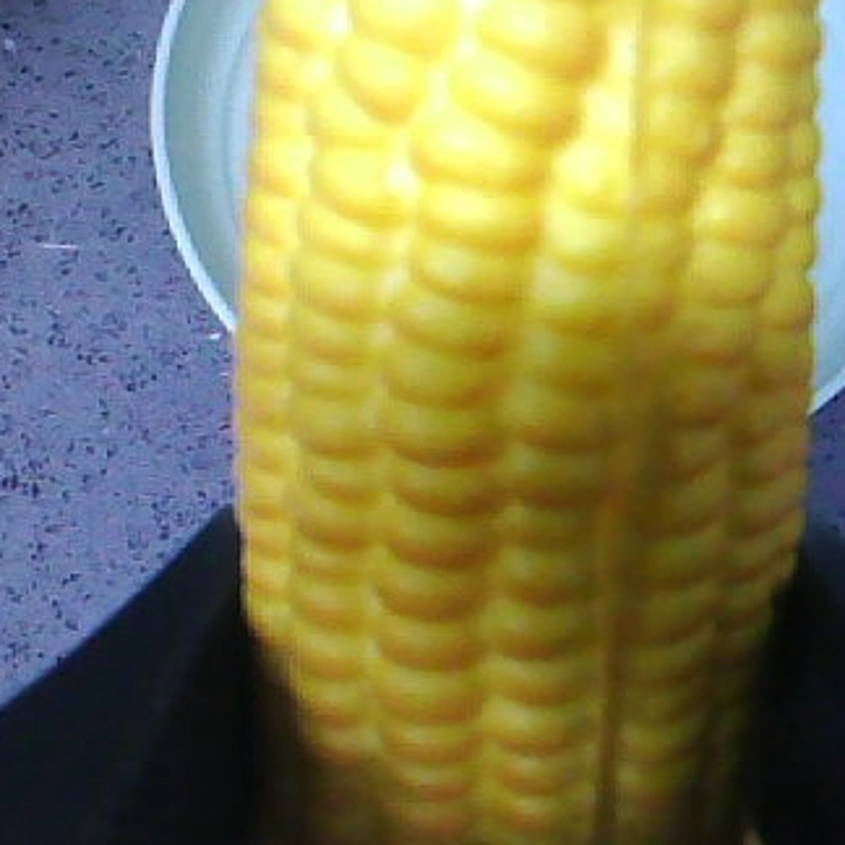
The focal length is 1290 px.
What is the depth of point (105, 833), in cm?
6.7
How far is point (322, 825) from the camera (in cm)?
9.8
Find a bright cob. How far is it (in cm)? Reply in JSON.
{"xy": [533, 199], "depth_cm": 8.2}
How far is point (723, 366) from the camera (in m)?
0.088
